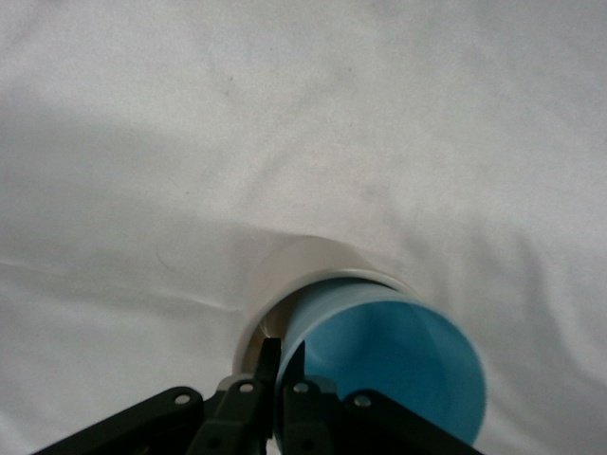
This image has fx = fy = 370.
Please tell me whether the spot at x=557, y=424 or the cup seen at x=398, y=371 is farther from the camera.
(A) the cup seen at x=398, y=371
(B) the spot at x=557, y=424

(B) the spot at x=557, y=424

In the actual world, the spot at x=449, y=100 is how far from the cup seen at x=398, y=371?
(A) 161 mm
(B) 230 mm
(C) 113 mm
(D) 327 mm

(A) 161 mm

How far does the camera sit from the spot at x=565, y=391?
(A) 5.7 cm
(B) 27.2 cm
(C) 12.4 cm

(B) 27.2 cm

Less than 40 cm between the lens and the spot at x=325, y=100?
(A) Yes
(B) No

(A) Yes

